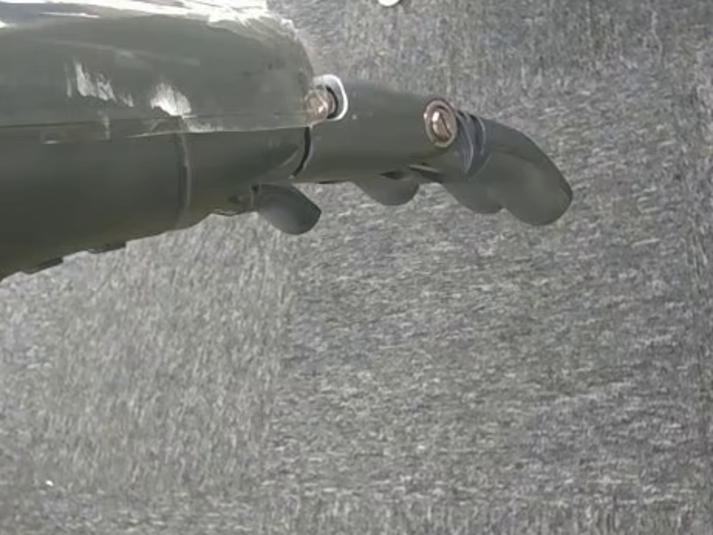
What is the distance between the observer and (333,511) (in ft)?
2.756

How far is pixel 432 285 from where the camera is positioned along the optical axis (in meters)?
0.900

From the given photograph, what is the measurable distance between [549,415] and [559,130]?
385 millimetres

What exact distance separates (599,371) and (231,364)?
566 millimetres

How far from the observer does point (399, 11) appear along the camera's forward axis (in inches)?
46.00

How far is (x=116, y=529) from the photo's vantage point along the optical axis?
1039 mm

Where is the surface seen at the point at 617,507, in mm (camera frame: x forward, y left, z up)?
(659, -269, -247)

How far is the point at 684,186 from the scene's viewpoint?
76.4 cm

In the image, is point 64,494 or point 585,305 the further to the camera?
point 64,494

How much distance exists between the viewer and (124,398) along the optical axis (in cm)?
115.0

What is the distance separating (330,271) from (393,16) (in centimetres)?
48.2

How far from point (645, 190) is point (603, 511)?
37.6 cm

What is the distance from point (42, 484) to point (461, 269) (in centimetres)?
84.3

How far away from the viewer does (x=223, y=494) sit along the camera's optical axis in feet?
3.111

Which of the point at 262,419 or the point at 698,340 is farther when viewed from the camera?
the point at 262,419

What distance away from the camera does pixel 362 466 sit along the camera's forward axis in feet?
2.770

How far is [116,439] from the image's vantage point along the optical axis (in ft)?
3.681

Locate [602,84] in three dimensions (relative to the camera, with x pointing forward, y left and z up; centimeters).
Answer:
(88.5, -33.0, 24.5)

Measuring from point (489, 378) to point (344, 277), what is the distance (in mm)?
289

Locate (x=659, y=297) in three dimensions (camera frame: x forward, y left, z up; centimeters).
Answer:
(72.6, -33.9, -3.4)
